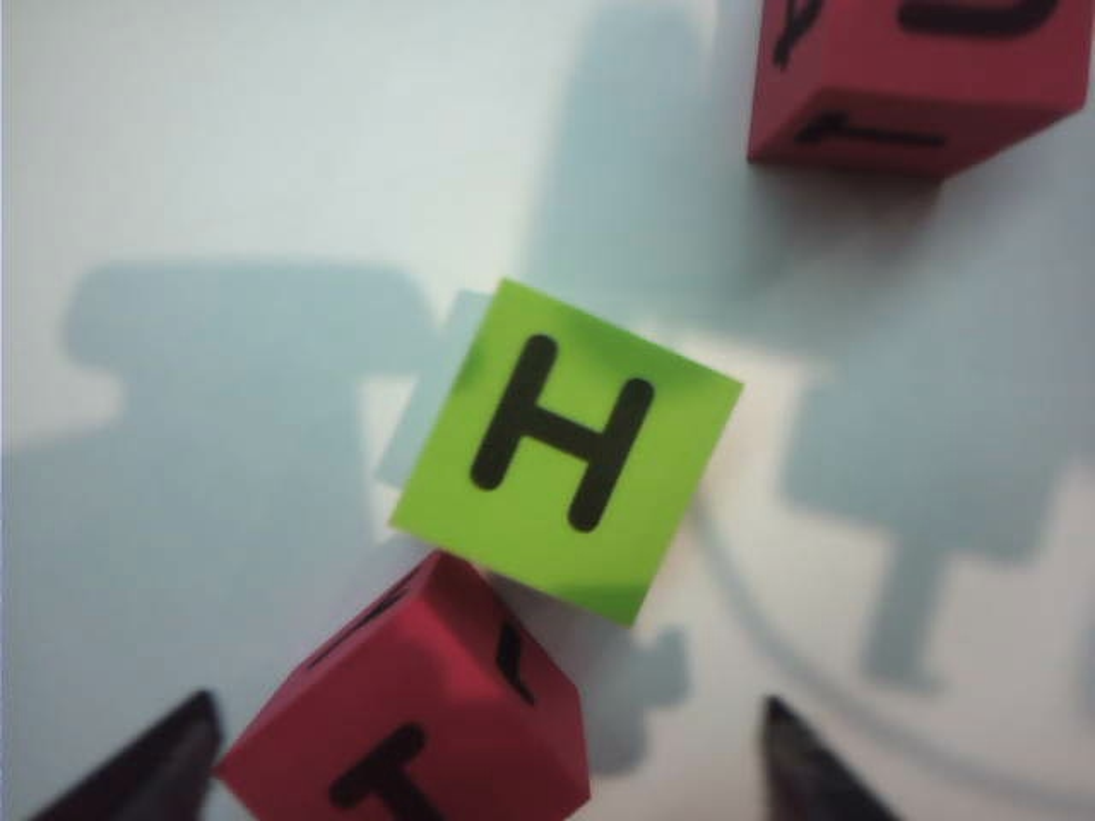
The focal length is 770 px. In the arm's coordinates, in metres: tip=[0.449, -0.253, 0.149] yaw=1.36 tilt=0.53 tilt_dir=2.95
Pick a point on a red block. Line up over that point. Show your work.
Red block: pixel (432, 714)
Spot straight below the gripper: (528, 571)
Gap right in the image ≈ -0.016 m
Gap up in the image ≈ -0.018 m
Image right, in the arm's axes = (cos(yaw), sin(yaw)) = (cos(1.36), sin(1.36)) = (0.209, 0.978)
Image up, in the arm's axes = (-sin(yaw), cos(yaw)) = (-0.978, 0.209)
Move = gap right × image right + gap up × image up = -0.016 × (0.209, 0.978) + (-0.018) × (-0.978, 0.209) = (0.014, -0.019) m
Goal = tip + move = (0.449, -0.253) + (0.014, -0.019) = (0.463, -0.272) m
Length of the move = √(0.014² + (-0.019)²) = 0.024 m
Already lined up (within 0.02 m)? 0.024 ≥ 0.02, so no
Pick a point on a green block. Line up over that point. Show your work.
Green block: pixel (575, 435)
Spot straight below the gripper: (528, 571)
Gap right in the image ≈ 0.010 m
Gap up in the image ≈ 0.035 m
Image right, in the arm's axes = (cos(yaw), sin(yaw)) = (cos(1.36), sin(1.36)) = (0.209, 0.978)
Image up, in the arm's axes = (-sin(yaw), cos(yaw)) = (-0.978, 0.209)
Move = gap right × image right + gap up × image up = 0.010 × (0.209, 0.978) + 0.035 × (-0.978, 0.209) = (-0.032, 0.017) m
Goal = tip + move = (0.449, -0.253) + (-0.032, 0.017) = (0.417, -0.236) m
Length of the move = √((-0.032)² + 0.017²) = 0.036 m
Already lined up (within 0.02 m)? 0.036 ≥ 0.02, so no
